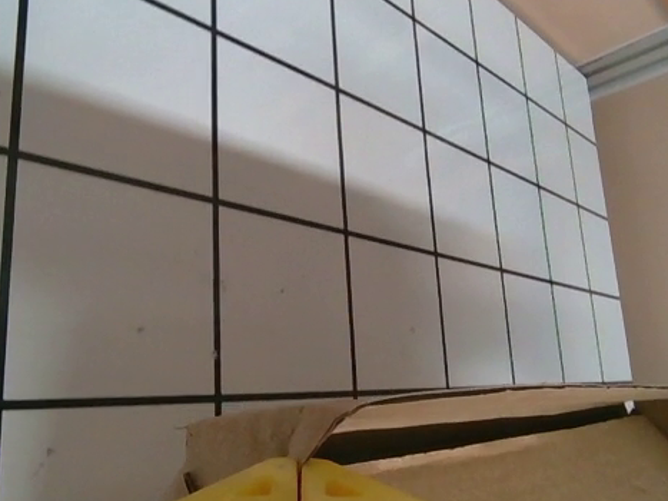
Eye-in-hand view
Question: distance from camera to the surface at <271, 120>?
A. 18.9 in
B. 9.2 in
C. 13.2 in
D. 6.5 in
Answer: C

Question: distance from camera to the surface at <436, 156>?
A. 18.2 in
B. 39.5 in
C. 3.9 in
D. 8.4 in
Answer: A

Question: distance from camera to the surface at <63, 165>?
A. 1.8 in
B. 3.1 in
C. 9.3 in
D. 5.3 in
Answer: C

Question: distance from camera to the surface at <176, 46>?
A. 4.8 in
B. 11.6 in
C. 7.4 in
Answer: B

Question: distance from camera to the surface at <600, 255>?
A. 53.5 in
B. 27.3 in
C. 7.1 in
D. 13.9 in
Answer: B

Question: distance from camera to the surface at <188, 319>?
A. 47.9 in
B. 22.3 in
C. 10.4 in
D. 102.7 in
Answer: C

